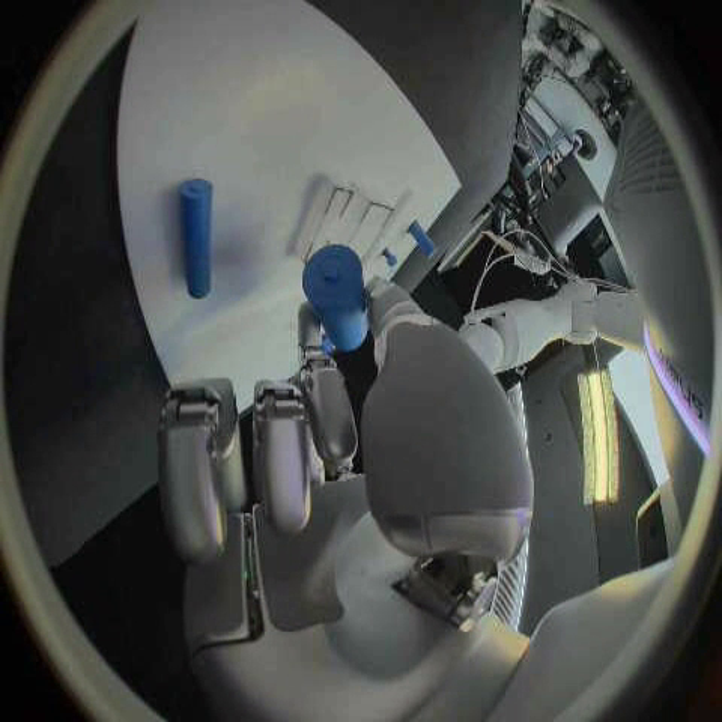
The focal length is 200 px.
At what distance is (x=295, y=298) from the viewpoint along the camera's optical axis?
19.8 cm

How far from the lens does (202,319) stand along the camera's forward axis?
0.120 metres

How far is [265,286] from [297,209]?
0.191 feet

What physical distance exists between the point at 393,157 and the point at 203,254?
148 mm

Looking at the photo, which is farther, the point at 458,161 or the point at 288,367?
the point at 288,367

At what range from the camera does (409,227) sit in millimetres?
239

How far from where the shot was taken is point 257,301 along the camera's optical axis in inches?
6.16

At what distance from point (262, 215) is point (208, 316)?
70mm

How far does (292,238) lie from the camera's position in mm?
133

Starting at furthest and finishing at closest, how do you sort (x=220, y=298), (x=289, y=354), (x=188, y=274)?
1. (x=289, y=354)
2. (x=220, y=298)
3. (x=188, y=274)

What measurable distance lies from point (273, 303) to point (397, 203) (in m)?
0.152

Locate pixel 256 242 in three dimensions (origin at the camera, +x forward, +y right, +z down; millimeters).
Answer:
(112, -63, -60)

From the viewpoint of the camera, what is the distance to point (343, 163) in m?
0.109

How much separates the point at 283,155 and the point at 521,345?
1.391ft

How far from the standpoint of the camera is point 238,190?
7.8cm

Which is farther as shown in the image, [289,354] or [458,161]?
[289,354]

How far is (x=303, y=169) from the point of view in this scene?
3.73 inches

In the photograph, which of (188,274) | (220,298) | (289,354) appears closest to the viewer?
(188,274)

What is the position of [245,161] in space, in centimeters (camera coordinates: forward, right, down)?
(6.9, -5.1, -7.5)

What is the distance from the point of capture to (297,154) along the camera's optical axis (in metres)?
0.085

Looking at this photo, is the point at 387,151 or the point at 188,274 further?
the point at 387,151

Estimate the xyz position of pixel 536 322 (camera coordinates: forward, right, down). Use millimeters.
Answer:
(307, 361, -61)

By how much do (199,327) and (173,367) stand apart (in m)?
0.039
